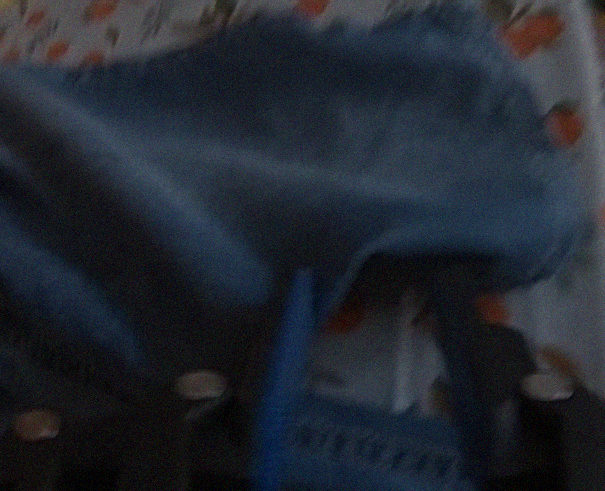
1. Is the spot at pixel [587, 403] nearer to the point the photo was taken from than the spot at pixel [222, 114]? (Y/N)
Y
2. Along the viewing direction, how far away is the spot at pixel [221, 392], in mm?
80 millimeters
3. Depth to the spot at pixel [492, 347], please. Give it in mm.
87 millimeters
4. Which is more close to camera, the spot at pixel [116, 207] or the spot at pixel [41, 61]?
the spot at pixel [116, 207]
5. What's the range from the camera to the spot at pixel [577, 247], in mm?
180 millimeters
